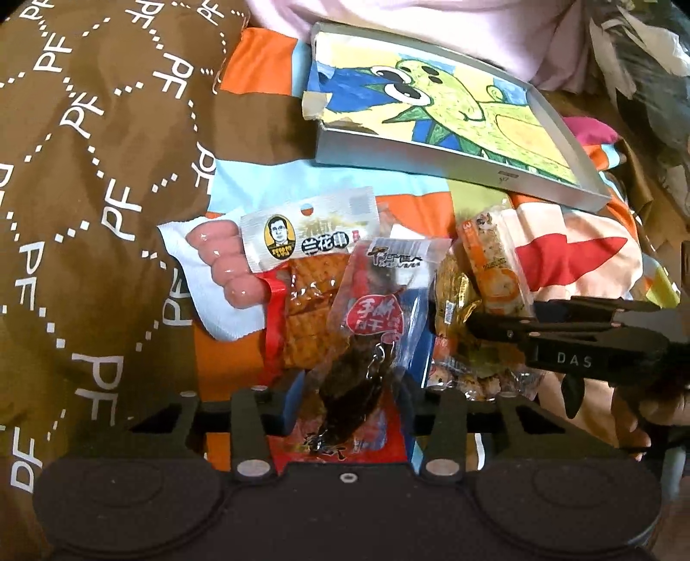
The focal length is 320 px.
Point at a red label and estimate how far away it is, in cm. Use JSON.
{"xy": [372, 314], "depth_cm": 15.3}
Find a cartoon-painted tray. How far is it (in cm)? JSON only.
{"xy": [391, 102], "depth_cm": 28.9}
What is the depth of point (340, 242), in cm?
17.9
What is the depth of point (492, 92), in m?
0.36
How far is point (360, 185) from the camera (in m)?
0.24
